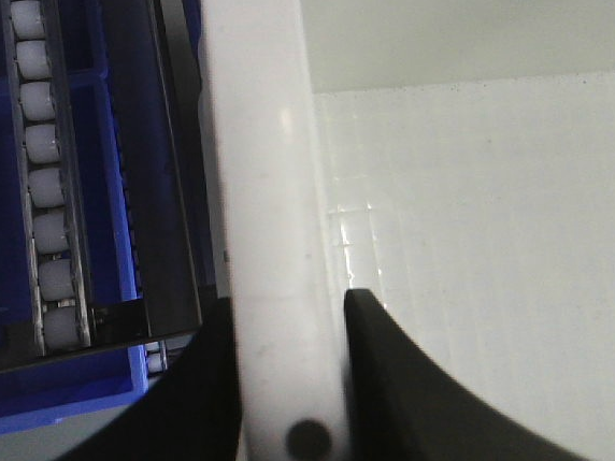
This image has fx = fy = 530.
**Pick the nearer of the spot at x=251, y=380 and the spot at x=155, y=29.
A. the spot at x=251, y=380
B. the spot at x=155, y=29**
A.

**Estimate the distance between the camera and the spot at x=352, y=230.
A. 6.2 inches
B. 13.1 inches**
B.

**Say the depth of the spot at x=44, y=222.
A. 14.6 inches
B. 28.4 inches
C. 3.9 inches
D. 7.5 inches**
A.

